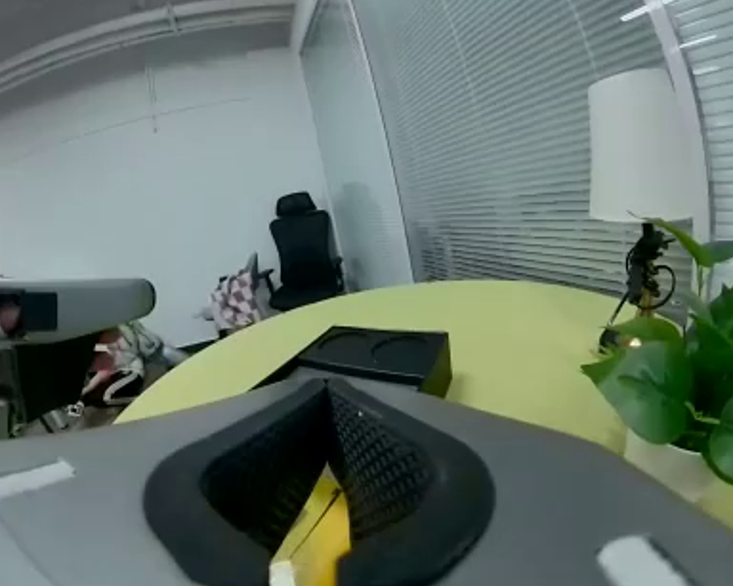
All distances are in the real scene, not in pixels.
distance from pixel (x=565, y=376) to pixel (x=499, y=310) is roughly 26.1 centimetres
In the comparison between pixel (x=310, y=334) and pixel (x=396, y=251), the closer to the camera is pixel (x=310, y=334).
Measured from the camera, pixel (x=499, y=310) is 62.9 centimetres away.
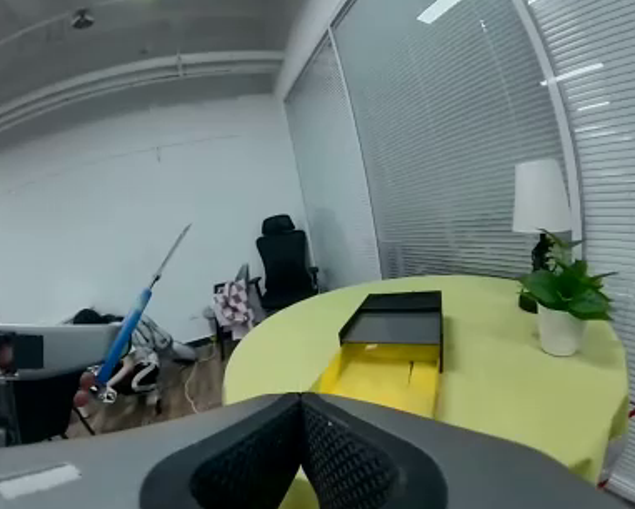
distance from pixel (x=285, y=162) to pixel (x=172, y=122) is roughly 128.0 centimetres
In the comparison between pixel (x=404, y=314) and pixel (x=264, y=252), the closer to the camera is pixel (x=404, y=314).
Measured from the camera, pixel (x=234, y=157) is 246.2 centimetres away.
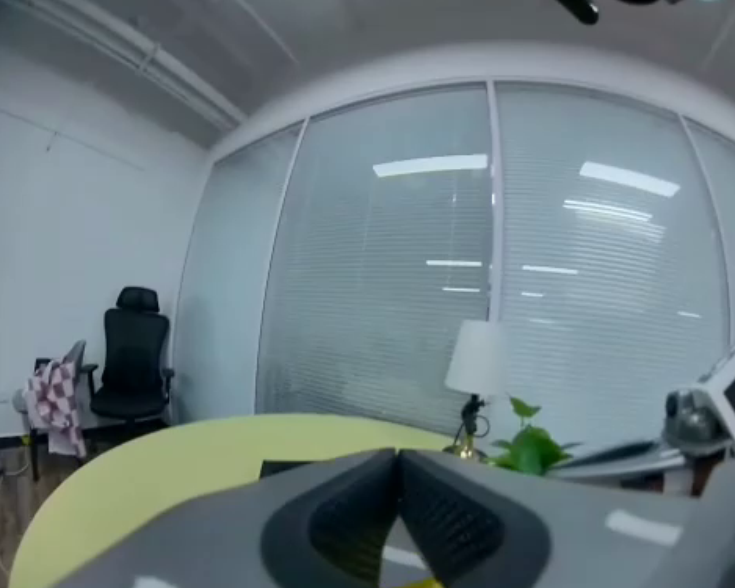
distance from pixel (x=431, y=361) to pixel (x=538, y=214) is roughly 70.1 centimetres
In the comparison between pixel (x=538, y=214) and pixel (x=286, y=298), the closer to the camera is pixel (x=538, y=214).
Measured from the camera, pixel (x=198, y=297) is 154.3 centimetres away.
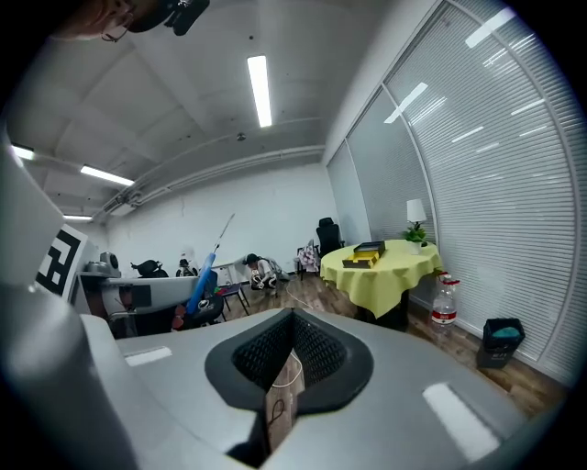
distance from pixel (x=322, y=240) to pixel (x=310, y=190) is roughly 124.1 centimetres
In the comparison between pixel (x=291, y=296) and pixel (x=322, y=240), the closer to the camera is pixel (x=291, y=296).
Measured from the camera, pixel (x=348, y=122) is 169.0 centimetres away.
